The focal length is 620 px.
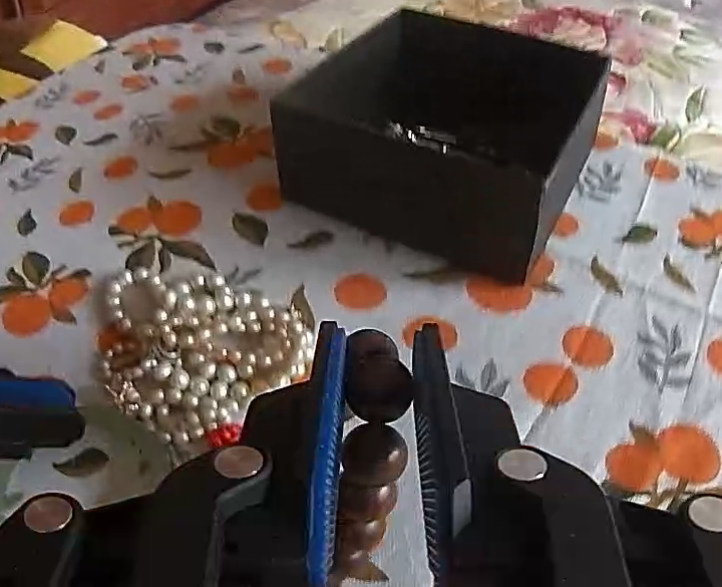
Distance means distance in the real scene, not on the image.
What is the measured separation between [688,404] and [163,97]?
1.147ft

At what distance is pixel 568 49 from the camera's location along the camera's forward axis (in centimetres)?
29.2

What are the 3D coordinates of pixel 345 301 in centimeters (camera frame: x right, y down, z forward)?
(-0.6, 0.3, 25.5)

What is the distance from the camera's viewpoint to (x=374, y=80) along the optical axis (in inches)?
12.76

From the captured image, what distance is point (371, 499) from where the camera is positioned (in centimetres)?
12.7

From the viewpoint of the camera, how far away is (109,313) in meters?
0.250

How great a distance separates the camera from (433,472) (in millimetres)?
84

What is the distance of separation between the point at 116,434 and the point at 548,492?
0.180 m

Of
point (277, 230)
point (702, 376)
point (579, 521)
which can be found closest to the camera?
point (579, 521)

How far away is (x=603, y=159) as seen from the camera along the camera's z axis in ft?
1.038

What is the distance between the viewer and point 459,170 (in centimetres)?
22.9

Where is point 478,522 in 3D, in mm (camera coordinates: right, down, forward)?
(15, 31, 77)

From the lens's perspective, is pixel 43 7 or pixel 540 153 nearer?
pixel 540 153

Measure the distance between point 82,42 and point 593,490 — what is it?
0.695m

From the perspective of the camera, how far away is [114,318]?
0.803ft

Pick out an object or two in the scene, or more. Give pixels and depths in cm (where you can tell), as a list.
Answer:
- dark wooden bead bracelet (378, 444)
- box (433, 158): 23.2 cm

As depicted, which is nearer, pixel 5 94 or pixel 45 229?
pixel 45 229

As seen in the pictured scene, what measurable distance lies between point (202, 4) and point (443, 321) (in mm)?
1110
